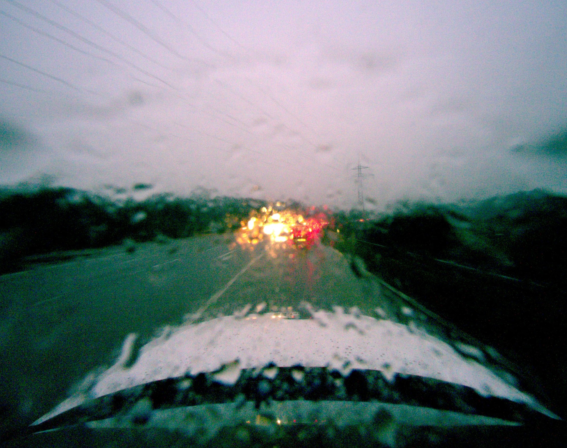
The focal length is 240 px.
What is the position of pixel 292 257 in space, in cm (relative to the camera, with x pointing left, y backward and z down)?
(-53, -1369, 187)

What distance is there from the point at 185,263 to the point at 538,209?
125 ft

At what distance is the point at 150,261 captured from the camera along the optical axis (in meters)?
9.91

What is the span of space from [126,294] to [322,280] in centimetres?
470

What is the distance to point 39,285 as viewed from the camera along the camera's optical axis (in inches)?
251

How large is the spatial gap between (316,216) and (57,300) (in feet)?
187

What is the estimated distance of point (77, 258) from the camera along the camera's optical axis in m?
11.0

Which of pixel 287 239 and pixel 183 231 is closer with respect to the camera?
pixel 287 239

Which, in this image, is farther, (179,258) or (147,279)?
(179,258)

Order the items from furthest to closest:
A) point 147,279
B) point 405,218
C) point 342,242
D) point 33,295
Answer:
point 342,242 → point 405,218 → point 147,279 → point 33,295

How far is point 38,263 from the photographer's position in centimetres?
957

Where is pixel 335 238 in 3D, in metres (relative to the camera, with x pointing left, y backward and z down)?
(-3.81, -17.27, 1.02)

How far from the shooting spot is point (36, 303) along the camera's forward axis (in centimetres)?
489

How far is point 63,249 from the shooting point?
16860 millimetres

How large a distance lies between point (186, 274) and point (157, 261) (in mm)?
3655

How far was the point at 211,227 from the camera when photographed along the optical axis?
113 feet

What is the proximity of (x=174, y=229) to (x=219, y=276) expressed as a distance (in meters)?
22.9

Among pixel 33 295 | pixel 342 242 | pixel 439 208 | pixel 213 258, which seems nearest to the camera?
pixel 33 295

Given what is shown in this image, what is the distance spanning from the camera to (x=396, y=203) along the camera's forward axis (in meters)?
17.9

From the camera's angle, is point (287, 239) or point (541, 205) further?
point (541, 205)

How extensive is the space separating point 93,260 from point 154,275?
5780mm

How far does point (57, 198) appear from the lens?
1155 inches

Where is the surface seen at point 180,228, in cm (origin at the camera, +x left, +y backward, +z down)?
(1186, -2791, 49)
